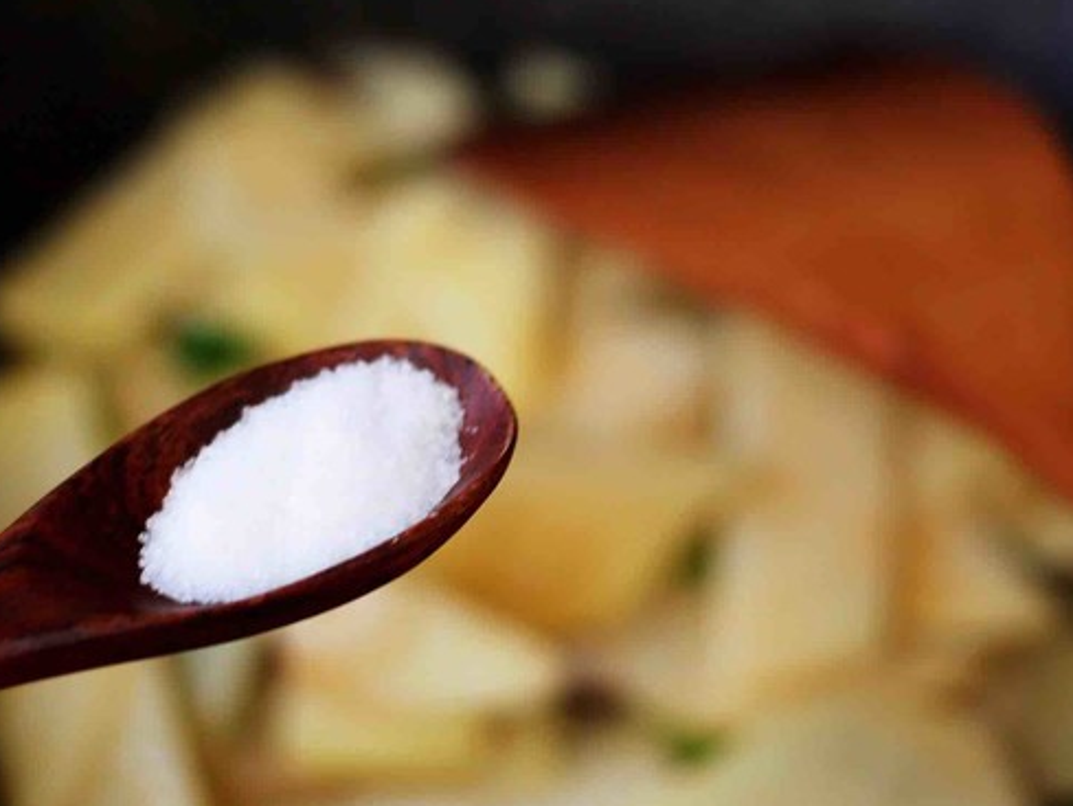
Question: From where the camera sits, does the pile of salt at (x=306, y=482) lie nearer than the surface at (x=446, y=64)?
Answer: Yes.

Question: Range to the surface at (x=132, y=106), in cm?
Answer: Approximately 33.1 cm.

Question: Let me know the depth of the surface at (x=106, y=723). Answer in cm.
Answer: Approximately 25.8 cm.

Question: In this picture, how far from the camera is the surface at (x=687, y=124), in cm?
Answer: Approximately 31.3 cm.

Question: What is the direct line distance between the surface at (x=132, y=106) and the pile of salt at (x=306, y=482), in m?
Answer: Approximately 0.152 m.

